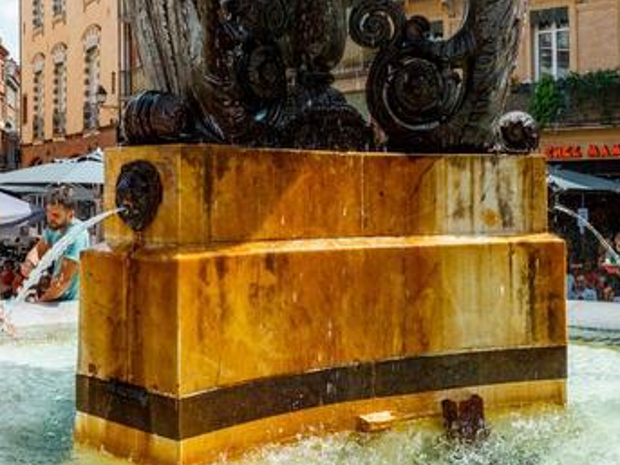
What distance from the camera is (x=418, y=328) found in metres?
4.20

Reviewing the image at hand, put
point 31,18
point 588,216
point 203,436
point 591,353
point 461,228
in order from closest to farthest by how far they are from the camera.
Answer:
point 203,436 < point 461,228 < point 591,353 < point 588,216 < point 31,18

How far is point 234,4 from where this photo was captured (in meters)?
4.34

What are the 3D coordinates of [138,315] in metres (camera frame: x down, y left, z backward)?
(0.28, 0.58, -3.59)

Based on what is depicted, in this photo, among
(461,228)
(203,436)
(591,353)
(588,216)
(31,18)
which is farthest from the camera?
(31,18)

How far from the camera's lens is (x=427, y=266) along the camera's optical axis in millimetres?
4185

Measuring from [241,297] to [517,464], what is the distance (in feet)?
3.69

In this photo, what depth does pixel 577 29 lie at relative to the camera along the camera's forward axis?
85.7 ft

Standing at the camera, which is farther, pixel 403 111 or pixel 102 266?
pixel 403 111

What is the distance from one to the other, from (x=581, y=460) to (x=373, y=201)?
1.26 meters

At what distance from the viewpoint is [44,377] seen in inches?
204

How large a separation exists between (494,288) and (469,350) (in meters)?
0.28

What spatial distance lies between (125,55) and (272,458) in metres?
36.6

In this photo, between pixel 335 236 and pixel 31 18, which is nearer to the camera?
pixel 335 236

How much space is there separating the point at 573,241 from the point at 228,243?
19.8m

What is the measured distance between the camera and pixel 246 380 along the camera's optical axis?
3672 mm

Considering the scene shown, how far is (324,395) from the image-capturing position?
3936mm

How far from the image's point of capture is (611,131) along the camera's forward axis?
83.1 ft

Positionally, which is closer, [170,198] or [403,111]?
[170,198]

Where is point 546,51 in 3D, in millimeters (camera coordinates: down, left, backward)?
(-4721, -6190, -26771)

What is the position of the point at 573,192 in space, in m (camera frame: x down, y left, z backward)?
(-0.92, -6.13, -23.92)

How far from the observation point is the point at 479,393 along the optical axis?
4.33m

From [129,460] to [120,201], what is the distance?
2.91 feet
